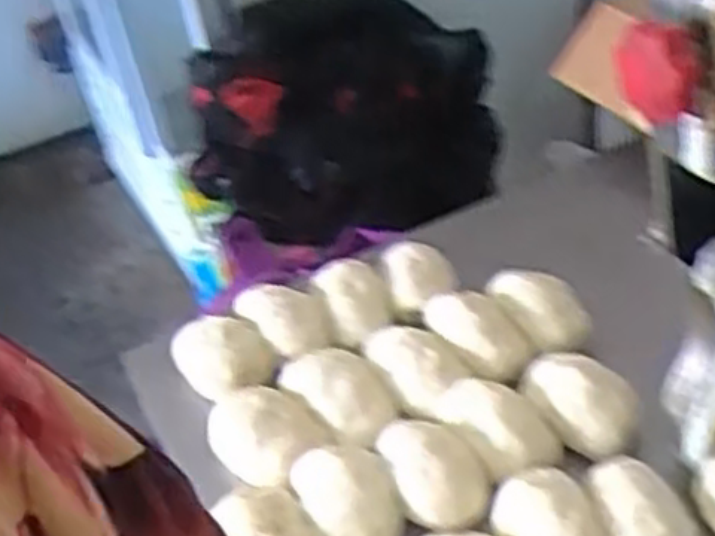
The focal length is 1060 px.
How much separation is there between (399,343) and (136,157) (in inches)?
60.95

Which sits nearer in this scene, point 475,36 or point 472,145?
point 472,145

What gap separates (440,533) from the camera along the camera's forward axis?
0.62 m

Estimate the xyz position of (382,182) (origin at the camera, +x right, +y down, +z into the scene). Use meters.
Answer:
(0.025, -0.088, 1.082)

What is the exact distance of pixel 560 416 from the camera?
2.232 ft

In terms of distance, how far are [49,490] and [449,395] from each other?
0.50m

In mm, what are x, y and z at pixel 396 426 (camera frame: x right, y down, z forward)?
(26, 102, 683)

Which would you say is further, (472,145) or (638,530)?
(472,145)

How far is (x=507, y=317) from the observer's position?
29.62 inches

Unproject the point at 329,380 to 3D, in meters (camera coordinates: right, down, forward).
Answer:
(-0.019, 0.077, 0.731)

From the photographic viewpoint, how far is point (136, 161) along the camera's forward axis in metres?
2.18

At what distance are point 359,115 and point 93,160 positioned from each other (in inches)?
61.64

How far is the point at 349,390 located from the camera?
721 millimetres

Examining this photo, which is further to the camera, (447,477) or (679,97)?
(447,477)

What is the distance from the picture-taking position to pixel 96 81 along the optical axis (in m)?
2.18

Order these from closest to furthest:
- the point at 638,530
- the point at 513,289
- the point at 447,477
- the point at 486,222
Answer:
the point at 638,530
the point at 447,477
the point at 513,289
the point at 486,222

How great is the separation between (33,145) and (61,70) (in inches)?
11.65

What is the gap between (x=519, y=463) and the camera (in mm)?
660

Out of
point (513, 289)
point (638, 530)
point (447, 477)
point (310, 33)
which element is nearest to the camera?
point (638, 530)

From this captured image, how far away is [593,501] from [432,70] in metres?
0.68

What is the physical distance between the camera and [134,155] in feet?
7.13

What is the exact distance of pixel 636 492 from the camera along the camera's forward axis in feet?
1.98

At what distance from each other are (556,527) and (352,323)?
23.7 cm
